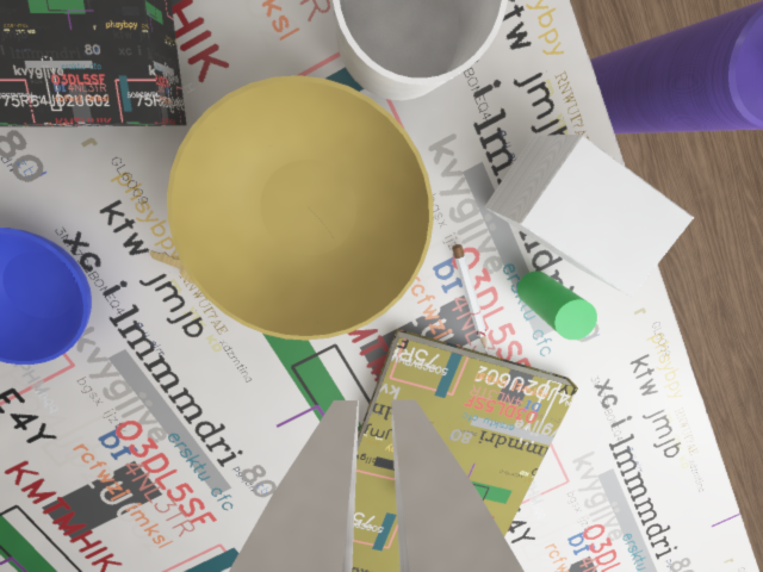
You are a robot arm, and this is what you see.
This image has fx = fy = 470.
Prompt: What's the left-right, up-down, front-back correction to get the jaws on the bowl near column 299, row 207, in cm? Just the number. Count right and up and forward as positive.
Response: (-5.5, +3.1, +23.4)

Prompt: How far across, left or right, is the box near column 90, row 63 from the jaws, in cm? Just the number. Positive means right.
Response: -16.4

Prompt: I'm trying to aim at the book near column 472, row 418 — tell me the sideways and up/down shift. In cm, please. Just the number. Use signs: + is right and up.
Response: (+8.3, -14.5)

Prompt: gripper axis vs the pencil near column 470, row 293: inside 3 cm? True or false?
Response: false

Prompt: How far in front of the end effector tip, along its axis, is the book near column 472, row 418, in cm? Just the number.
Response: 23.1

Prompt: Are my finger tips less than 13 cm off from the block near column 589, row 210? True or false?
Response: false

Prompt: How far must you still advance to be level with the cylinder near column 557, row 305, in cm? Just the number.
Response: 18.2

